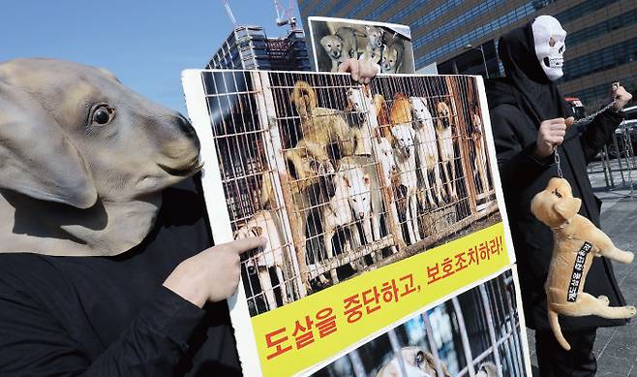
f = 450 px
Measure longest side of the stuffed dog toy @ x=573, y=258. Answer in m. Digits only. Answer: 0.5
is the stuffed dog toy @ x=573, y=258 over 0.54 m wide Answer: No
